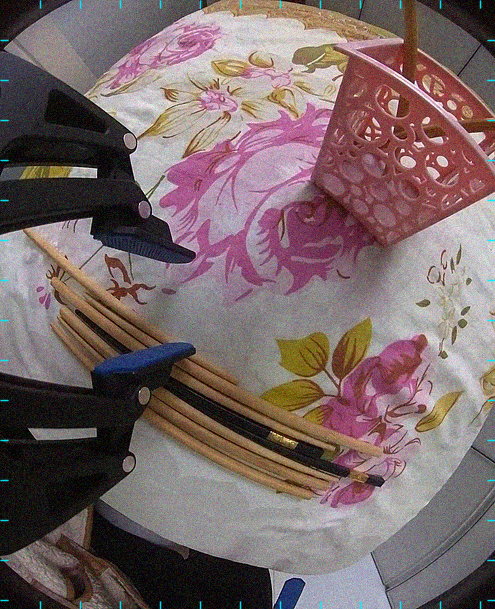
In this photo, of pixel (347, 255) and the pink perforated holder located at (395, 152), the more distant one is pixel (347, 255).
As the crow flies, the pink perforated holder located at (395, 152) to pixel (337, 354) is 0.11 metres.
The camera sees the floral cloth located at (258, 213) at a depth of 0.14 metres.
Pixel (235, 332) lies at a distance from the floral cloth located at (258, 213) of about 0.07 metres.
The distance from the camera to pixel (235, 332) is 0.14 metres.
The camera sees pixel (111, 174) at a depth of 0.06 metres.
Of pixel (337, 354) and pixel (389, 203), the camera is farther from pixel (337, 354).
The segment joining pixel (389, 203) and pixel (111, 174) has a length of 0.12 metres.
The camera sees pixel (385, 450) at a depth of 0.13 metres.
